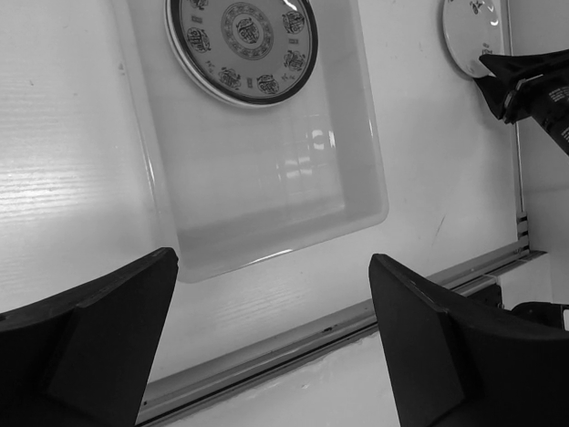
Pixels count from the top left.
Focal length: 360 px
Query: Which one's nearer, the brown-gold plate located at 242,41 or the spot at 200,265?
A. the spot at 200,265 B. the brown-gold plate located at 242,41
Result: A
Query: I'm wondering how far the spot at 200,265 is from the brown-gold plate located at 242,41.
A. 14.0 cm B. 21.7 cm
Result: B
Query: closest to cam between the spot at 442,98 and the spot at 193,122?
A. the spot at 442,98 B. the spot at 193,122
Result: B
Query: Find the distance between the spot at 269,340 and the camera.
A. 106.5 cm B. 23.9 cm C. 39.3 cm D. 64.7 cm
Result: C
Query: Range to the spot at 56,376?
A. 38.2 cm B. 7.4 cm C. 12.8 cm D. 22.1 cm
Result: B
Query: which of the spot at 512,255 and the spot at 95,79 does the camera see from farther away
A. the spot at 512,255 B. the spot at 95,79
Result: A
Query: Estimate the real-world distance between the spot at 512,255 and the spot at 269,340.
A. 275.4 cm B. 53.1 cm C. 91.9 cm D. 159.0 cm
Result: B
